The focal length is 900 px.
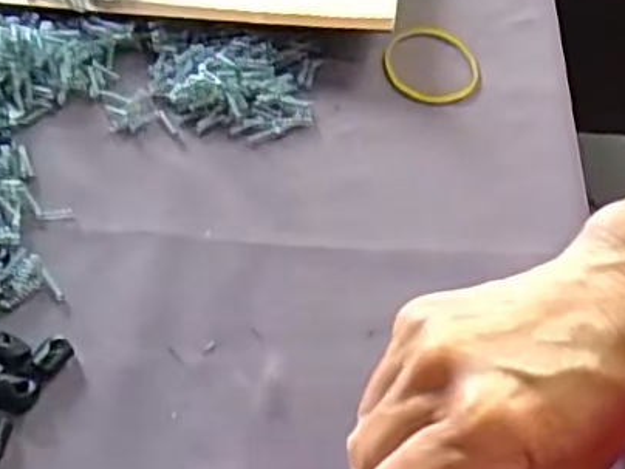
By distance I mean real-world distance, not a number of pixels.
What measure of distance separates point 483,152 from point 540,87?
51 mm

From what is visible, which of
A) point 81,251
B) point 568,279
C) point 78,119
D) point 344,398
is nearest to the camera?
point 568,279

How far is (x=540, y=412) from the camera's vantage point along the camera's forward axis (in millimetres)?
243

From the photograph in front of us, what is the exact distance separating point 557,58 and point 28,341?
11.06 inches

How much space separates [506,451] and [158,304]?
0.551 feet

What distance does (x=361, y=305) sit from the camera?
14.28 inches

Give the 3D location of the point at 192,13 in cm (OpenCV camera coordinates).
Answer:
(-5.9, -11.0, 44.2)

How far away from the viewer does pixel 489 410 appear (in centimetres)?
23.9

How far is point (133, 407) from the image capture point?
0.335 meters

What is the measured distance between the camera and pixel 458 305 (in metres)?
0.271

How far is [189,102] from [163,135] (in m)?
0.020

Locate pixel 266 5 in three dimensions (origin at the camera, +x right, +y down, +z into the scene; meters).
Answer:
(-0.022, -0.112, 0.436)

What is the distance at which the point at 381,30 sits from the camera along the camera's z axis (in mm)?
430

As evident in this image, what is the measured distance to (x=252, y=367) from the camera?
1.133ft

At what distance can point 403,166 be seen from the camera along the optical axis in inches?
15.86

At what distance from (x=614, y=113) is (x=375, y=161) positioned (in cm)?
44.2

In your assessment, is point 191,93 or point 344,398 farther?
point 191,93

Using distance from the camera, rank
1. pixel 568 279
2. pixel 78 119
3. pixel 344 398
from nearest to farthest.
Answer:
pixel 568 279 → pixel 344 398 → pixel 78 119

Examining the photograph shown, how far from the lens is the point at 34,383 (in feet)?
1.096

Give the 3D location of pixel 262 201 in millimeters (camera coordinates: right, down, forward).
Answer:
(-22, -14, 389)

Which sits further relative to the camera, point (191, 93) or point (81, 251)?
point (191, 93)

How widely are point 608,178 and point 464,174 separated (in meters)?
0.447

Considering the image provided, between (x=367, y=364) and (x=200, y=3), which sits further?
(x=200, y=3)
